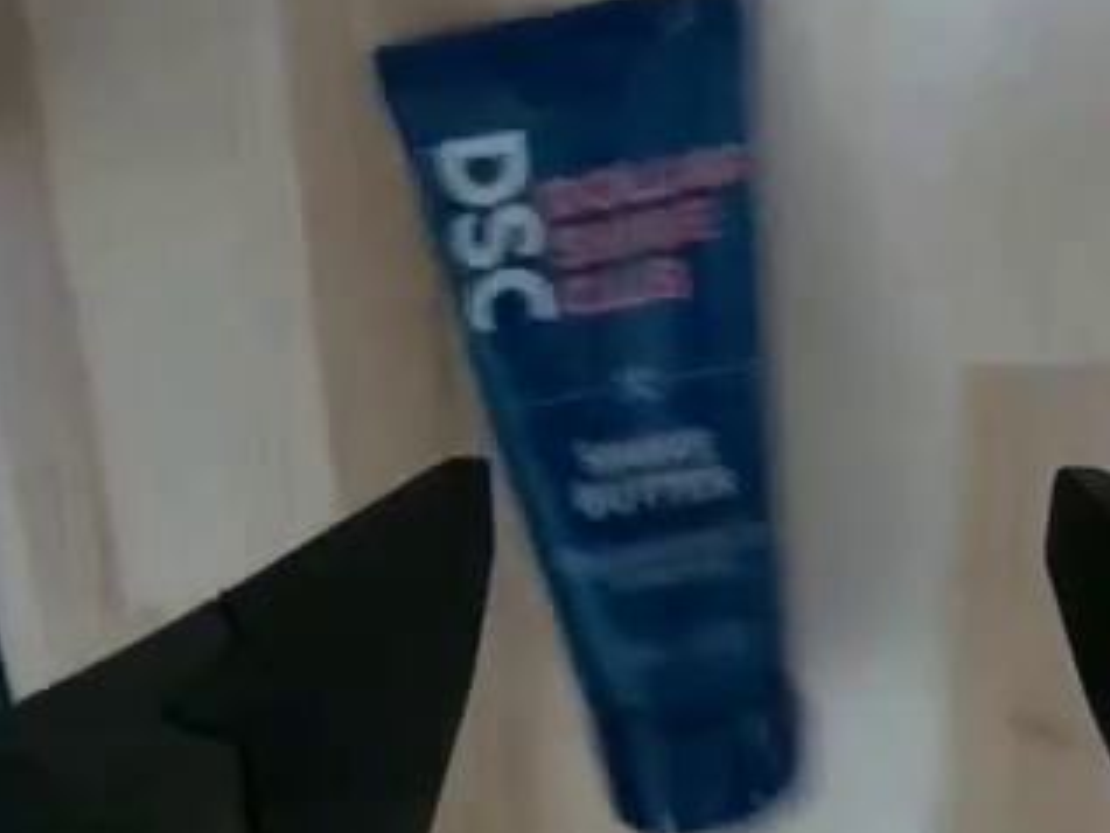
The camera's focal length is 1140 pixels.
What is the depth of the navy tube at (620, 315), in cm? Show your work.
True span ≈ 10.3 cm
Opposite edges: (558, 12), (726, 832)
Span in the image = sqrt((726 - 558)^2 + (832 - 12)^2) = 837 px
Distance from the camera = focal length * true span / span in the image = 1140 * 10.3 / 837 = 14.0 cm
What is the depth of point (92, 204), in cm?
14.9
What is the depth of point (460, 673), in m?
0.10
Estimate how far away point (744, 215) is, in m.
0.13
